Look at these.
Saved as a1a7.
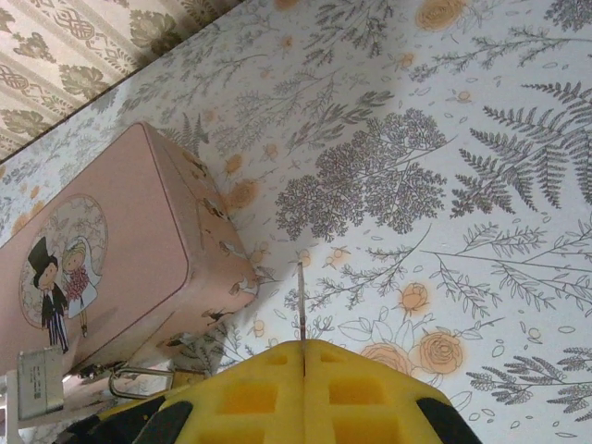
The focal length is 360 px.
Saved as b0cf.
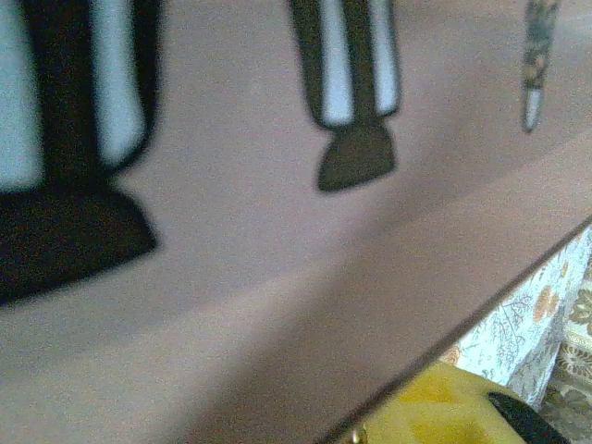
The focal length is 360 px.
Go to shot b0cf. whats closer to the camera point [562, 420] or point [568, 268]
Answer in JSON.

{"value": "point [568, 268]"}

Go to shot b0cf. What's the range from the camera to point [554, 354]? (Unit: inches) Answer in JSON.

{"value_in": 17.2}

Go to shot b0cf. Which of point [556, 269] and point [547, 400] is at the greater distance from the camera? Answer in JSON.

{"value": "point [547, 400]"}

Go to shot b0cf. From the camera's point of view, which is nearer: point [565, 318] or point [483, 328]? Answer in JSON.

{"value": "point [483, 328]"}

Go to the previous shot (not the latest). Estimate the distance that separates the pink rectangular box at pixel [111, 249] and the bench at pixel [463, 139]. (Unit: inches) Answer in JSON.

{"value_in": 11.4}

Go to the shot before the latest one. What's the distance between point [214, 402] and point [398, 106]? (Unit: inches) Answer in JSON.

{"value_in": 11.6}

